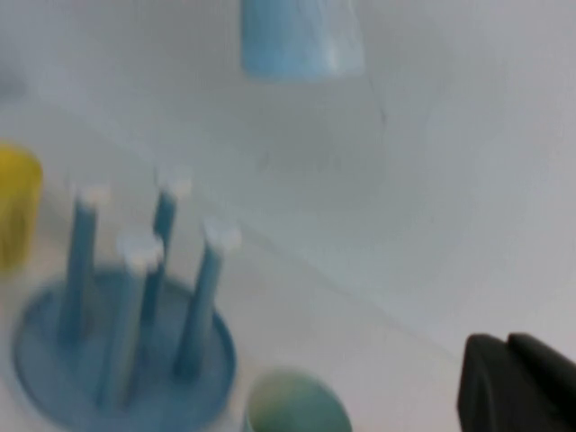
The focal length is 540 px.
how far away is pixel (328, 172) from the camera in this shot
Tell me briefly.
Relative to the camera, pixel (328, 172) sits at a depth of 0.632 meters.
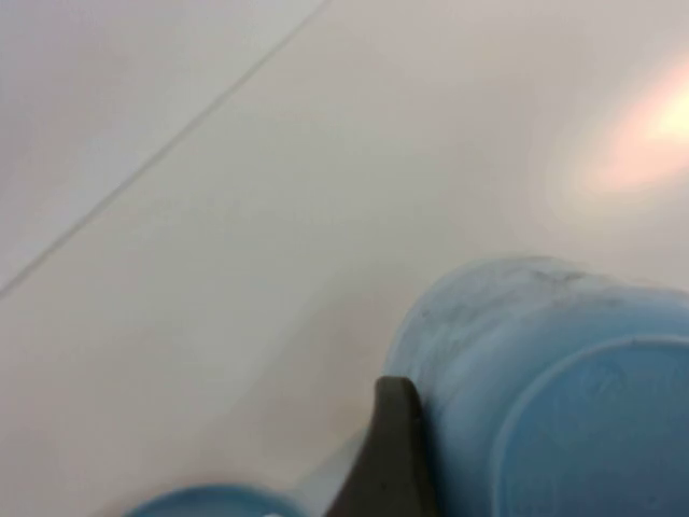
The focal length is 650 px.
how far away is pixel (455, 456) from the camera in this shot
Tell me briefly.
Relative to the camera, pixel (455, 456) sits at a depth of 0.094 meters.
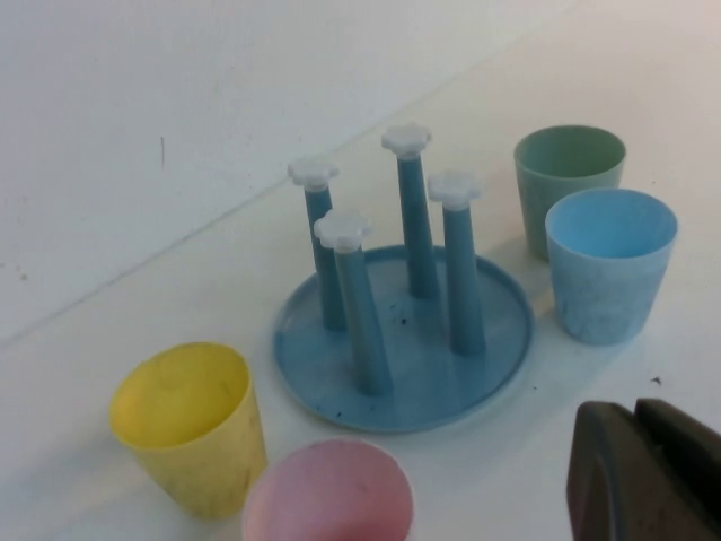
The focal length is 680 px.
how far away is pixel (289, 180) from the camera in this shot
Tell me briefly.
Relative to the camera, pixel (289, 180) sits at a depth of 0.717 meters.
